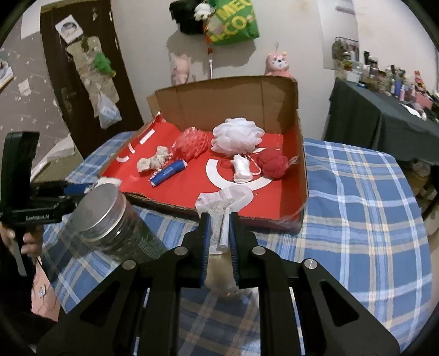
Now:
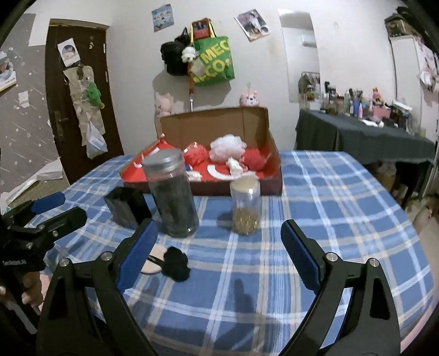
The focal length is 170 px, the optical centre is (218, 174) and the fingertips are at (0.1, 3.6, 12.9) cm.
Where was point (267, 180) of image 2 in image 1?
[281, 223]
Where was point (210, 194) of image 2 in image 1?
[197, 218]
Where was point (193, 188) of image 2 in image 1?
[175, 210]
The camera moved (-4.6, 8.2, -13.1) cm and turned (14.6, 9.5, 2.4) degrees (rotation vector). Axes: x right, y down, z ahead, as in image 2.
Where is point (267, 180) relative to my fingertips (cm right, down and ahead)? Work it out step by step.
Match in image 1: (281, 223)
Lens distortion: small
Corrected for the turn = (281, 223) rotated by (-14.6, -9.5, -2.4) degrees = (259, 268)
Shift in y = 268 − 180 = 88 px
Pixels from centre = 268 − 174 = 94 px
Depth = (focal length × move down − pixels from centre × move ahead) / shift = (170 × 8.2 − 94 × (-13.1)) / 88 = (1394 − (-1231.4)) / 88 = 2625.4 / 88 = 29.8 cm
Right of the camera ≈ 8.9 cm
Down from the camera ≈ 1.1 cm
Offset = (right, down, depth) − fingertips = (8.9, 1.1, 29.8) − (0.1, 3.6, 12.9) = (8.8, -2.5, 16.9) cm
Between the fingers? no
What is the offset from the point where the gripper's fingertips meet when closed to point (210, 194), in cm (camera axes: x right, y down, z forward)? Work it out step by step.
Match in image 1: (197, 218)
Lens distortion: small
Corrected for the turn = (197, 218) rotated by (-14.6, -9.5, -2.4) degrees = (166, 273)
Shift in y = 273 − 194 = 79 px
Pixels from centre = 273 − 174 = 99 px
Depth = (focal length × move down − pixels from centre × move ahead) / shift = (170 × 8.2 − 99 × (-13.1)) / 79 = (1394 − (-1296.9)) / 79 = 2690.9 / 79 = 34.1 cm
Right of the camera = (x − centre x) × depth / focal length = (210 − 218) × 34.1 / 170 = -1.6 cm
Down from the camera = (y − centre y) × depth / focal length = (194 − 174) × 34.1 / 170 = 4.0 cm
Offset = (right, down, depth) − fingertips = (-1.6, 4.0, 34.1) − (0.1, 3.6, 12.9) = (-1.7, 0.4, 21.2) cm
Between the fingers? no
